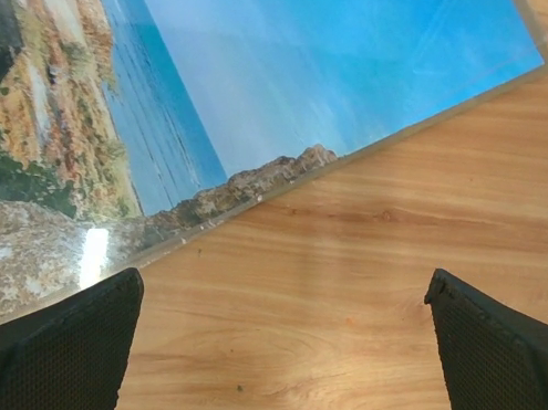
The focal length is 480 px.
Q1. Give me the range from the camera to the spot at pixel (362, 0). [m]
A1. Approximately 0.277 m

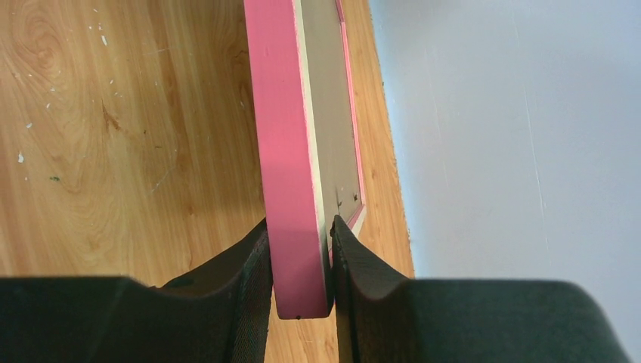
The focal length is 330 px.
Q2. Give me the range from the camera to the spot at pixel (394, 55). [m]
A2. Approximately 0.658 m

